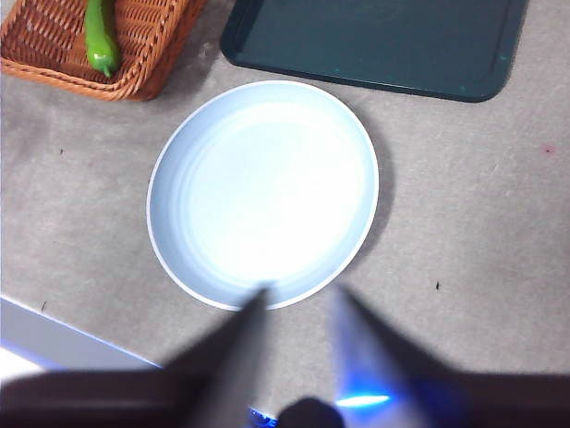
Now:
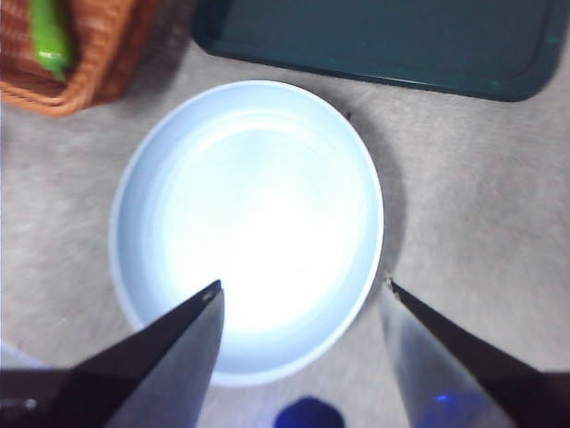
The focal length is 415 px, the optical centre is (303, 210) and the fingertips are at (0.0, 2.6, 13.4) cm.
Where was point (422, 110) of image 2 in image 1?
[407, 108]
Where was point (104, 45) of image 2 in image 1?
[153, 46]
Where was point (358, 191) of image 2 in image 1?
[357, 168]
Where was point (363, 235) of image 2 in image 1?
[360, 200]
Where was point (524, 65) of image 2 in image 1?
[483, 75]
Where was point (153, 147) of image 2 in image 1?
[186, 132]
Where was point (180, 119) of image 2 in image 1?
[210, 110]
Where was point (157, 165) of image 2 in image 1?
[188, 147]
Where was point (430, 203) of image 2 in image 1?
[412, 176]
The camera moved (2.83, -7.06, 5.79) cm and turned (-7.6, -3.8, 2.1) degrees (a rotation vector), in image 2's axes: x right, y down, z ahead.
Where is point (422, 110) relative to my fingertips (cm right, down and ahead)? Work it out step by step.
Same point in image 1: (407, 108)
Lens distortion: small
With the camera's turn undone = (407, 108) rotated by (7.6, 3.8, -2.1) degrees = (437, 40)
Disparity in y = 40 - 110 = -70 px
Pixels from centre = 40 - 210 = -170 px
Depth = (focal length * move down - pixels from centre * move ahead) / disparity = (415 * (-7.06) - (-170) * 5.79) / (-70) = (-2929.9 - (-984.3)) / (-70) = -1945.6 / (-70) = 27.8 cm
Right of the camera = (x - centre x) * depth / focal length = (422 - 303) * 27.8 / 415 = 8.0 cm
Down from the camera = (y - centre y) * depth / focal length = (110 - 210) * 27.8 / 415 = -6.7 cm
From the fingertips = (right, down, depth) - fingertips = (8.0, -6.7, 27.8) - (0.0, 2.6, 13.4) = (8.0, -9.3, 14.4) cm
Is that point where the fingertips would close? no
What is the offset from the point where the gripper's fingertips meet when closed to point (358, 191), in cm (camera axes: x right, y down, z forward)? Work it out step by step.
Same point in image 1: (357, 168)
Lens distortion: small
With the camera's turn undone = (357, 168) rotated by (7.6, 3.8, -2.1) degrees = (384, 108)
Disparity in y = 108 - 191 = -83 px
Pixels from centre = 108 - 210 = -102 px
Depth = (focal length * move down - pixels from centre * move ahead) / disparity = (415 * (-7.06) - (-102) * 5.79) / (-83) = (-2929.9 - (-590.58)) / (-83) = -2339.32 / (-83) = 28.2 cm
Right of the camera = (x - centre x) * depth / focal length = (358 - 303) * 28.2 / 415 = 3.7 cm
Down from the camera = (y - centre y) * depth / focal length = (191 - 210) * 28.2 / 415 = -1.3 cm
From the fingertips = (right, down, depth) - fingertips = (3.7, -1.3, 28.2) - (0.0, 2.6, 13.4) = (3.7, -3.9, 14.8) cm
Is that point where the fingertips would close? no
